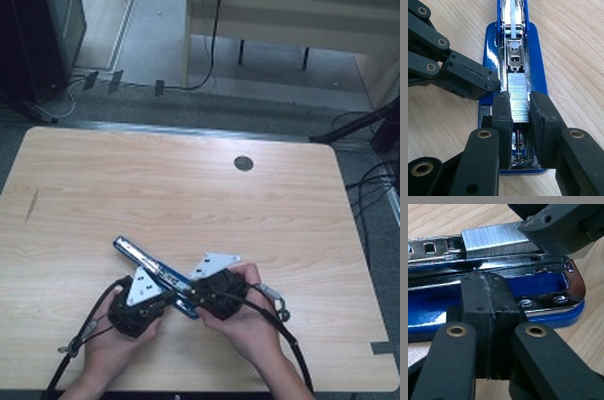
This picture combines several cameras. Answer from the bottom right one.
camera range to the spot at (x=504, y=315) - 62 mm
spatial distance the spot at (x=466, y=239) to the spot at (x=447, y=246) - 9 mm
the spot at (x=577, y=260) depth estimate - 162 mm
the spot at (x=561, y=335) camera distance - 130 mm
